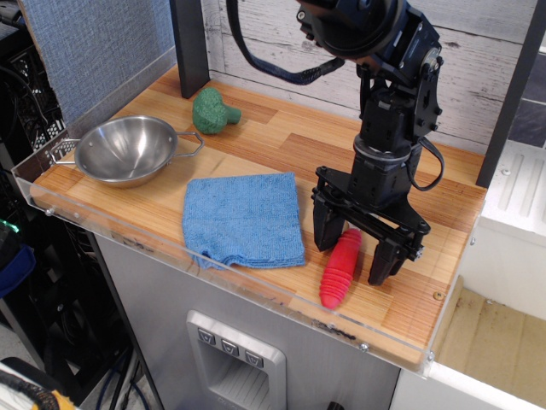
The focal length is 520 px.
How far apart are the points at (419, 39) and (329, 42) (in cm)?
5.9
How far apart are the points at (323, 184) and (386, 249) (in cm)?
7.8
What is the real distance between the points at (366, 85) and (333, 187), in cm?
9.5
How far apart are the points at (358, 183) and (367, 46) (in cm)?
13.5
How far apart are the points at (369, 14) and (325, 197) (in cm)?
18.1
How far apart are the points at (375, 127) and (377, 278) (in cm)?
11.7
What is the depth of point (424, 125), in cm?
34.9
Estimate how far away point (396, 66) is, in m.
0.298
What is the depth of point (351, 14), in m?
0.239
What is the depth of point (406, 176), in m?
0.385
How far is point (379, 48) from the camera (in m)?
0.262
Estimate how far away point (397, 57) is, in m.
0.298
